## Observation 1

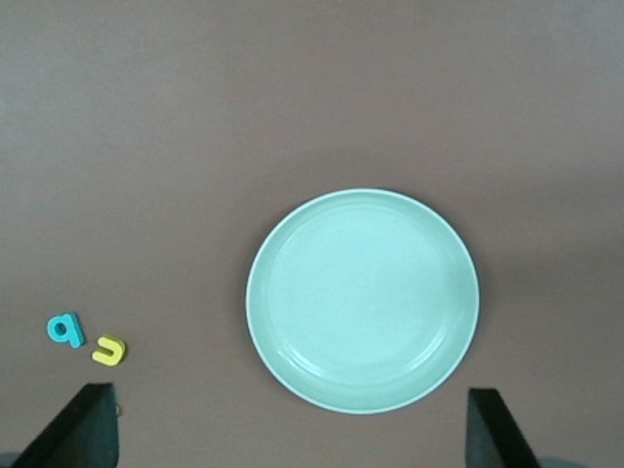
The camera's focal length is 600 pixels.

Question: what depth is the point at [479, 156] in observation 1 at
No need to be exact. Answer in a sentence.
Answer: The camera depth at the point at [479, 156] in observation 1 is 0.51 m.

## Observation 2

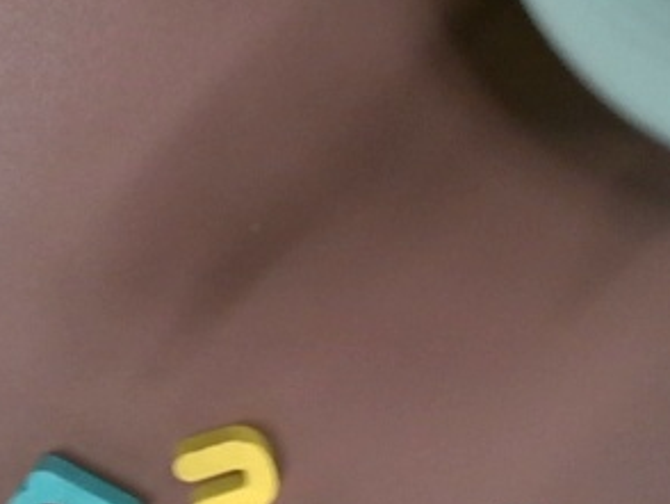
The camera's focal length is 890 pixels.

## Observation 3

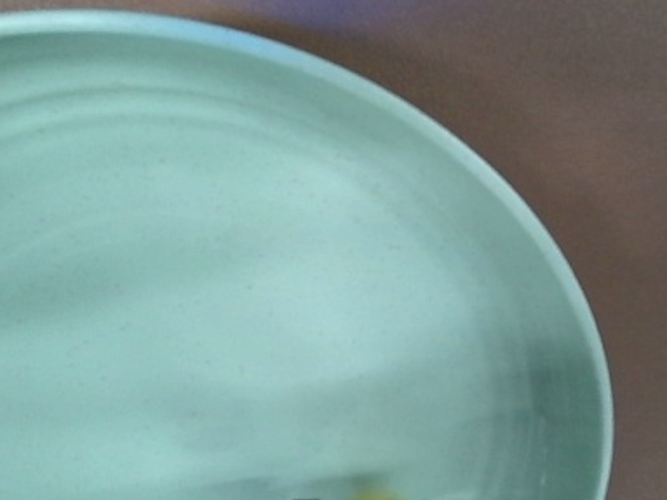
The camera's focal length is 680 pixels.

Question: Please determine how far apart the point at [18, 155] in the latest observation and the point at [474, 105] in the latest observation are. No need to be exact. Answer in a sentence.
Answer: Going straight from the point at [18, 155] in the latest observation to the point at [474, 105] in the latest observation covers 0.09 m.

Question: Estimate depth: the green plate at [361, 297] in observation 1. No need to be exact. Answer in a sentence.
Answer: The camera depth at the green plate at [361, 297] in observation 1 is 0.53 m.

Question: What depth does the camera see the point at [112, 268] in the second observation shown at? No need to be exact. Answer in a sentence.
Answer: By my estimate, the point at [112, 268] in the second observation shown is 0.22 m from the camera.

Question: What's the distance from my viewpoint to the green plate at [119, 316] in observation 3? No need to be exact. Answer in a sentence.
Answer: Relative to the camera, the green plate at [119, 316] in observation 3 sits at a depth of 0.16 m.

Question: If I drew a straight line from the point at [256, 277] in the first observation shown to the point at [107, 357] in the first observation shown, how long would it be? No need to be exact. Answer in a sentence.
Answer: A straight line from the point at [256, 277] in the first observation shown to the point at [107, 357] in the first observation shown would be 0.16 m long.

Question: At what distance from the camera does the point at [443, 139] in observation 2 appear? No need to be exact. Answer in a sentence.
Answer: The depth of the point at [443, 139] in observation 2 is 0.22 m.

